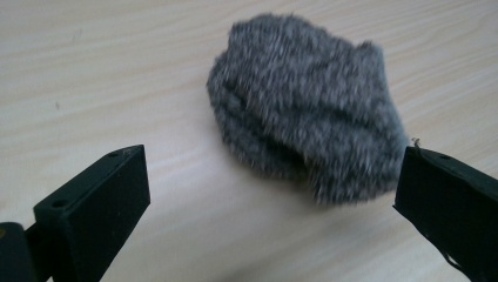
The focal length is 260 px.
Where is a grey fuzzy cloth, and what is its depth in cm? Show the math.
Position in the image: (310, 125)
Endpoints: (210, 75), (407, 144)
Size in pixels = √((407 − 210)² + (144 − 75)²) = 209 px
Actual size ≈ 11.6 cm
Depth = focal length × actual size / size in pixels = 260 × 11.6 / 209 = 14.4 cm
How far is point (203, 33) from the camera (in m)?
0.24
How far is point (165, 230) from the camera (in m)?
0.14
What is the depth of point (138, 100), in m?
0.19
